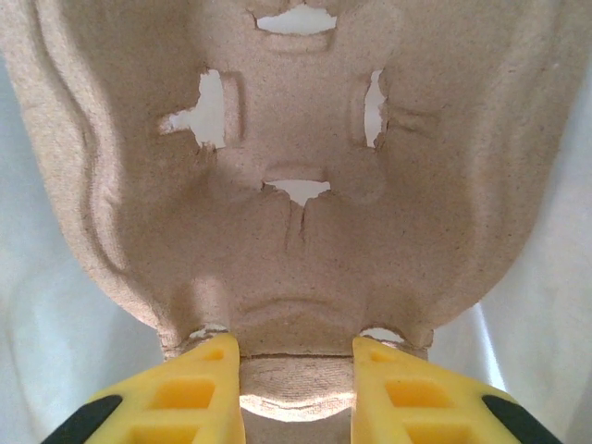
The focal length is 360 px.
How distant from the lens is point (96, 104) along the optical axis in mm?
73

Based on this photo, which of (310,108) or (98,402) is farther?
(310,108)

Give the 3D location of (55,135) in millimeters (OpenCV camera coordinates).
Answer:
(-49, -17, 71)

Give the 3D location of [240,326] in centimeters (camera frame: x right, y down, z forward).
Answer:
(-1.4, 2.6, 8.7)

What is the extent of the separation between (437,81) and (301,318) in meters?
0.063

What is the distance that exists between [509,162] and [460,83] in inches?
0.76

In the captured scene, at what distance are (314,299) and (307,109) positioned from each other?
5.2cm

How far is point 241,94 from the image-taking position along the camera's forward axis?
0.099 metres

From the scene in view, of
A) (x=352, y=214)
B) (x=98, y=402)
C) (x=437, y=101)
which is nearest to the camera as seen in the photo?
(x=98, y=402)

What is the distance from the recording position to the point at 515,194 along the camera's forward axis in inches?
2.94

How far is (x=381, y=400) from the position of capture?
6.2 cm

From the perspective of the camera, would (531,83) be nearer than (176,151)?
Yes

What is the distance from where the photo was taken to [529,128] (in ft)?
0.228

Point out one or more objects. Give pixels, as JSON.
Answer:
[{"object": "pulp carrier", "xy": [296, 185]}]

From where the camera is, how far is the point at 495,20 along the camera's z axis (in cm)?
6.6

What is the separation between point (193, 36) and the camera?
0.091 meters

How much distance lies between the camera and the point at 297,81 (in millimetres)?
97
